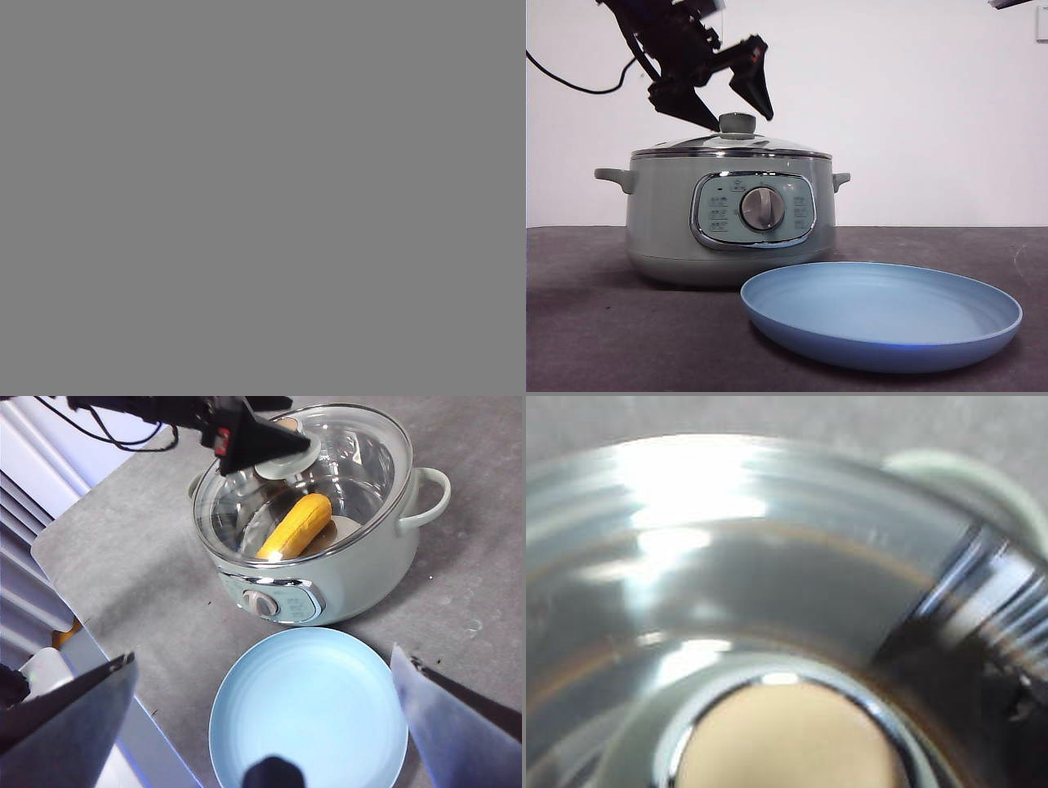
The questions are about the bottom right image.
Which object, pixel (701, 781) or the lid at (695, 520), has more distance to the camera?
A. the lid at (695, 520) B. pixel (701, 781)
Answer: A. the lid at (695, 520)
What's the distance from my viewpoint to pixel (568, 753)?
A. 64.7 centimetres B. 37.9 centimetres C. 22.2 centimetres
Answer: C. 22.2 centimetres
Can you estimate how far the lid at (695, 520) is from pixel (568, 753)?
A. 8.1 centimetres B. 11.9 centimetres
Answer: A. 8.1 centimetres
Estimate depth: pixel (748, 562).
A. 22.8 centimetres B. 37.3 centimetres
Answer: A. 22.8 centimetres
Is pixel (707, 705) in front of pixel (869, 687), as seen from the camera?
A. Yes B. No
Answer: A. Yes
